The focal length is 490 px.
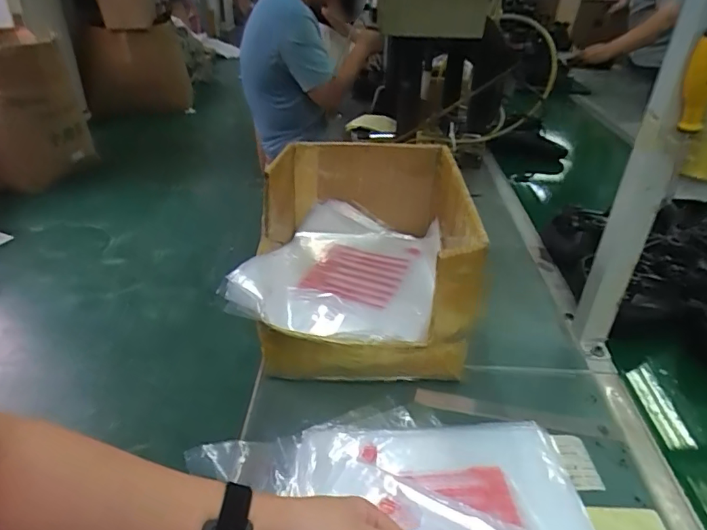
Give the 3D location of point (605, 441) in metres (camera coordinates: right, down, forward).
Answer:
(0.323, 0.227, 0.633)

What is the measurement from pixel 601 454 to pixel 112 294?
1720 millimetres

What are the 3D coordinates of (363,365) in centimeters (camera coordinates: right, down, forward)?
(1.3, 13.9, 68.3)

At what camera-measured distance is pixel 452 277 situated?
605 millimetres

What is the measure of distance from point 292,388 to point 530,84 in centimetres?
98.5

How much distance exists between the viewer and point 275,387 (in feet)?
2.315

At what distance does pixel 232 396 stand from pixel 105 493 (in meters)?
1.458

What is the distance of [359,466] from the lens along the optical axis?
0.594 meters

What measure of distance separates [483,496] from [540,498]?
0.214ft

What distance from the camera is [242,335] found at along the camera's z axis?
1678mm

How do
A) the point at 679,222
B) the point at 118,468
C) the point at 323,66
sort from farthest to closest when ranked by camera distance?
the point at 323,66
the point at 679,222
the point at 118,468

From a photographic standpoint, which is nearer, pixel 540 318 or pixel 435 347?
pixel 435 347

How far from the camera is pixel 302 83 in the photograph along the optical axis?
4.637 ft

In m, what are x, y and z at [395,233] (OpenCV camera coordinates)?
(0.081, -0.062, 0.962)

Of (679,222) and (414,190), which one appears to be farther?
(679,222)

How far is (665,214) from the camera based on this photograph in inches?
38.63

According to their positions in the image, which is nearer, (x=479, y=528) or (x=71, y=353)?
(x=479, y=528)

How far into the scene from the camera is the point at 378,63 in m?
1.356

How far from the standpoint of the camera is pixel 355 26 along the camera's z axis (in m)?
1.472

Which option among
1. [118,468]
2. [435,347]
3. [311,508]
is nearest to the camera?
[118,468]

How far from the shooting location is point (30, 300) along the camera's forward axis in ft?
6.190

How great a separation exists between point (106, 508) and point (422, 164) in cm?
67.4

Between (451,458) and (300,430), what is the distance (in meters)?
0.195
